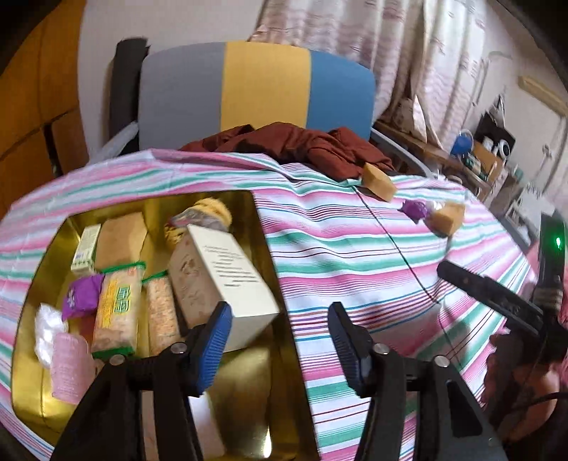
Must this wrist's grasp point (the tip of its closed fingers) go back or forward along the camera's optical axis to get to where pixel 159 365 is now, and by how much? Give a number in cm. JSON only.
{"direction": "back", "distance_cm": 6.8}

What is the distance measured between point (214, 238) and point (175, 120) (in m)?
0.843

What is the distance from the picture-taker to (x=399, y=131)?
1.070m

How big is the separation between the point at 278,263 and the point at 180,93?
2.877 ft

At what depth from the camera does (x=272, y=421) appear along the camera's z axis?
0.431ft

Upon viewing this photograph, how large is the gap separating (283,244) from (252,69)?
851 mm

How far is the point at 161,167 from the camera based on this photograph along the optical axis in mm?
355

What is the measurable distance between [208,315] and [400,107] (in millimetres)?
1512

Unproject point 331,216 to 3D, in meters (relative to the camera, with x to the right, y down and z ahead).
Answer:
(0.079, -0.046, 0.320)

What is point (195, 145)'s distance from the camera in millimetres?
604

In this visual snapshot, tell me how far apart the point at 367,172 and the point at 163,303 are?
1.306 feet

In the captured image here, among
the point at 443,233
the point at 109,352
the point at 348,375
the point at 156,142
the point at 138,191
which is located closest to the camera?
the point at 348,375

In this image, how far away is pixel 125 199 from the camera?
29.2cm

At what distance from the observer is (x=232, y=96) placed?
727 mm

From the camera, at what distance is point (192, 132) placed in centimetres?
77.4

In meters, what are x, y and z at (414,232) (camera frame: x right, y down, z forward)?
(0.242, -0.027, 0.337)

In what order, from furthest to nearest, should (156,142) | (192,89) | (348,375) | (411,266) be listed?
(156,142) > (192,89) > (411,266) > (348,375)

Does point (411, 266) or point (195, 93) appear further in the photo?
point (195, 93)

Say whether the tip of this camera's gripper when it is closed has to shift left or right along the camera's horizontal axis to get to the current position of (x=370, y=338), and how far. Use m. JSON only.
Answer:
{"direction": "right", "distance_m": 0.039}

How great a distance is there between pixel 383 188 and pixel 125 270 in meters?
0.431

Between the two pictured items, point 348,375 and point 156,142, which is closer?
point 348,375

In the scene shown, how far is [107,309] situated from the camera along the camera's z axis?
0.499 ft

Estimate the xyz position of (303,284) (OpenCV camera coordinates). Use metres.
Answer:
(0.026, 0.039, 0.225)

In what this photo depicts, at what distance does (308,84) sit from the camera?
76.0cm

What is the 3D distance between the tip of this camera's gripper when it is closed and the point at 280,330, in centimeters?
4.4

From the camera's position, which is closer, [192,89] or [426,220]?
[426,220]

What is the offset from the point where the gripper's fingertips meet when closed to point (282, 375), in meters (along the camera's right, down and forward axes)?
(0.003, 0.072, 0.029)
